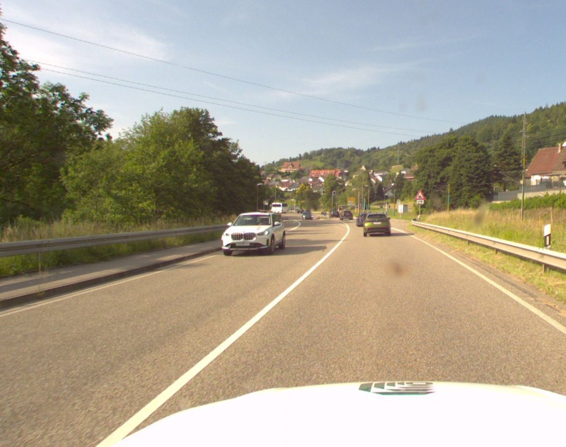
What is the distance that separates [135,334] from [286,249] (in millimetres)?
13537

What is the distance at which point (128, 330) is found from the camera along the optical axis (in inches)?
262

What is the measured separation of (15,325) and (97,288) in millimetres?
3361

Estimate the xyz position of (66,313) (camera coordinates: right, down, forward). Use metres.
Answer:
(-3.28, 1.41, 8.26)

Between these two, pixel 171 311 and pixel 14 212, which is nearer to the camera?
pixel 171 311

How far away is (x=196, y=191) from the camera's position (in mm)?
31988

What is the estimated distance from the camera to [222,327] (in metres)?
6.50

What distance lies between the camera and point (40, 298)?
10.1 m

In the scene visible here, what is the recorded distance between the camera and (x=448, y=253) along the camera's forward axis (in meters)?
15.2

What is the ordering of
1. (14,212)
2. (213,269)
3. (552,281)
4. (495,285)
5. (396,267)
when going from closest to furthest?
(552,281), (495,285), (396,267), (213,269), (14,212)

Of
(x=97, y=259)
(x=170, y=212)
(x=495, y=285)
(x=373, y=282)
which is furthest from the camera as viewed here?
(x=170, y=212)

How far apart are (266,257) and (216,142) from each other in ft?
146

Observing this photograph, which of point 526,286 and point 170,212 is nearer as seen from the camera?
point 526,286

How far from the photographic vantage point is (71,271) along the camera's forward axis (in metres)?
12.9

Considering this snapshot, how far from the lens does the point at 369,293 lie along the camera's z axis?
839 cm

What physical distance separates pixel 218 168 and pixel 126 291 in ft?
139

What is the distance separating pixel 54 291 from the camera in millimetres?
10531

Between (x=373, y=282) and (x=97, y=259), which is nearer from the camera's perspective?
(x=373, y=282)

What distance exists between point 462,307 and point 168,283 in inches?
273

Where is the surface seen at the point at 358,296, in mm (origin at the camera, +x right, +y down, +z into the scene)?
(1382, 1293, 8019)

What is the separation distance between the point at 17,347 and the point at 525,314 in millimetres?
6500

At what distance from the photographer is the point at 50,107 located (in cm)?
2262

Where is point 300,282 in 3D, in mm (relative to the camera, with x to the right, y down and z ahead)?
(450, 1272, 10111)
